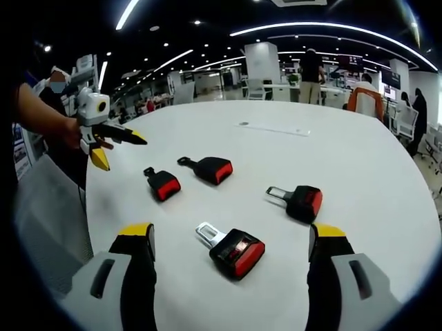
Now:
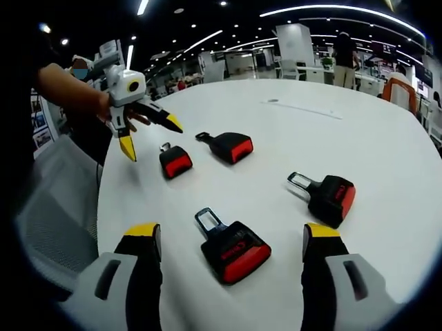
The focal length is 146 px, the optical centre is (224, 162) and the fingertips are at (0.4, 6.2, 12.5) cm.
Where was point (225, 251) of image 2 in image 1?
[230, 251]
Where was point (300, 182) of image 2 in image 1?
[276, 194]
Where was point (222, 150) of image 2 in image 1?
[206, 173]
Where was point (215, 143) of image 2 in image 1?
[198, 167]
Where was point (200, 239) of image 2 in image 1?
[204, 249]
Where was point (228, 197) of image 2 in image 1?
[218, 212]
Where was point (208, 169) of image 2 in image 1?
[196, 190]
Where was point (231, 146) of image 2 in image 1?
[215, 169]
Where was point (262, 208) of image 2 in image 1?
[249, 217]
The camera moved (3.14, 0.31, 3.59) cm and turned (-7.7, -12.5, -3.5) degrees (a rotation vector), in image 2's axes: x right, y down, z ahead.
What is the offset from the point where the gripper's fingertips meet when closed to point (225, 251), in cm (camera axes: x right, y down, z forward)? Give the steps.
Match in image 1: (230, 251)
Lens distortion: large, but it has little effect on this depth
Corrected for the turn = (230, 251) rotated by (7.7, 12.5, 3.5) degrees = (256, 229)
Parallax in x = 256 − 225 = 31 px
Pixels from centre = 256 − 224 = 32 px
Depth = (focal length × move right − pixels from centre × move ahead) ÷ parallax = (146 × 3.14 − 32 × 3.59) ÷ 31 = (458.44 − 114.88) ÷ 31 = 343.56 ÷ 31 = 11.1 cm
Right of the camera ≈ 0.0 cm
Down from the camera ≈ 7.8 cm
From the fingertips = (right, down, depth) − fingertips = (0.0, 7.8, 11.1) − (0.4, 6.2, 12.5) = (-0.4, 1.6, -1.4) cm
If I closed now, would that point be between the fingertips? maybe
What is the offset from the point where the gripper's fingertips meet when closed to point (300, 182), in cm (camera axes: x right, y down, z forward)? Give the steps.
Match in image 1: (276, 194)
Lens distortion: too large to triangulate
Depth by eye ≈ 17.2 cm
Right of the camera ≈ 9.8 cm
Down from the camera ≈ 2.6 cm
From the fingertips = (right, down, depth) − fingertips = (9.8, 2.6, 17.2) − (0.4, 6.2, 12.5) = (9.4, -3.6, 4.7) cm
If I closed now, would that point be between the fingertips? no
